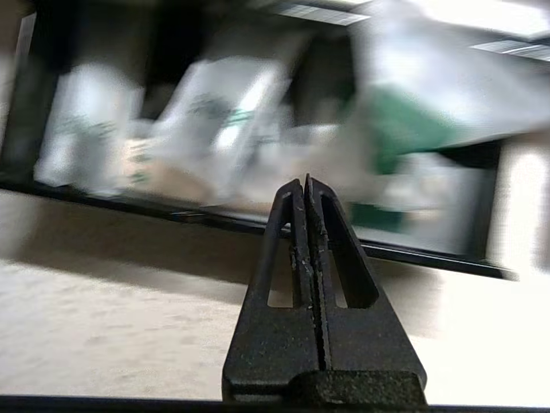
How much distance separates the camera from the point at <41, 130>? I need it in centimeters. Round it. 16 centimeters
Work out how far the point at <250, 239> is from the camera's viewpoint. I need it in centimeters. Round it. 19 centimeters
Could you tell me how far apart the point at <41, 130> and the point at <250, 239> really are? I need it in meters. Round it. 0.11 meters
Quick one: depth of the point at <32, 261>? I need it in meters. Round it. 0.19 meters
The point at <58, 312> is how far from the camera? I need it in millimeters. 193 millimeters
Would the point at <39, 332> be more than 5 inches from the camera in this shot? yes
